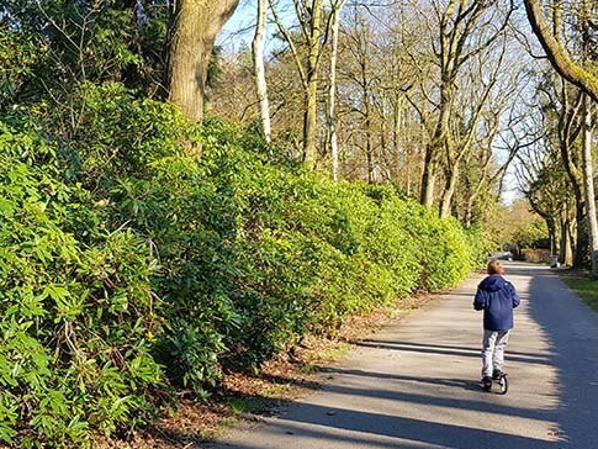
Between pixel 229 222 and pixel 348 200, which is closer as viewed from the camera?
pixel 229 222

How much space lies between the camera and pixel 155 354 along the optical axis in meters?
6.97

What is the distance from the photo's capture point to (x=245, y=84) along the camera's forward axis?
108 feet

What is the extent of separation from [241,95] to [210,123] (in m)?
20.8

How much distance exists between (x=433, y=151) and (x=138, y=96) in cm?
1989

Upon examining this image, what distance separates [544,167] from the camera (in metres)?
54.6

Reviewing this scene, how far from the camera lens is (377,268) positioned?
15208 millimetres

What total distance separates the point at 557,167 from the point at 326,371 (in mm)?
44428

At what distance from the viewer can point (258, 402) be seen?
8.39 meters

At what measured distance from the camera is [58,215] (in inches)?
220

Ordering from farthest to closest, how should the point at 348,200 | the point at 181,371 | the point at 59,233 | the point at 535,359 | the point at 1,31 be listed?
the point at 348,200
the point at 535,359
the point at 1,31
the point at 181,371
the point at 59,233

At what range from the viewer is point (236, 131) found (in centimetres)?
1214

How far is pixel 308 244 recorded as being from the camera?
35.7ft

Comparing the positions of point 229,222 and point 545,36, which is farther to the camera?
point 545,36

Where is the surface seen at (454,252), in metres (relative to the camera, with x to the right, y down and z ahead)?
(5.98, 1.06, 29.41)

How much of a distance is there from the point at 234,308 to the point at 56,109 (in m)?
3.37

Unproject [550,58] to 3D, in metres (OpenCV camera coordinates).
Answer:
(5.74, -3.79, 17.34)

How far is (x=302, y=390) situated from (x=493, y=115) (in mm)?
36925

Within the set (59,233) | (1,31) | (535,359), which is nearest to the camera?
(59,233)

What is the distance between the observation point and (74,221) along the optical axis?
6025mm

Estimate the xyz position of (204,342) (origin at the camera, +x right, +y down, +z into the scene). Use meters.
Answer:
(-0.90, 1.11, 7.26)

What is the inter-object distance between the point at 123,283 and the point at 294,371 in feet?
14.5

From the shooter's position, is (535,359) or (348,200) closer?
(535,359)
